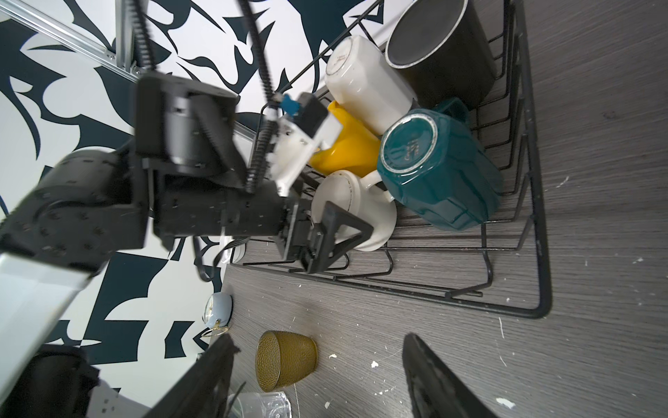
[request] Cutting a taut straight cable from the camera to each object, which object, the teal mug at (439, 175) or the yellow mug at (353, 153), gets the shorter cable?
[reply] The teal mug.
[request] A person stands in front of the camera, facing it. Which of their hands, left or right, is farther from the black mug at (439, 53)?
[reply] Right.
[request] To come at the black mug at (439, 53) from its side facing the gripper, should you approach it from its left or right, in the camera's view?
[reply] Left.
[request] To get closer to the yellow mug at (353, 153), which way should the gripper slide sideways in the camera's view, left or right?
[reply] Right.
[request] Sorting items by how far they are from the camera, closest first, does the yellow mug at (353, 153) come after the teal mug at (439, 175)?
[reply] Yes.
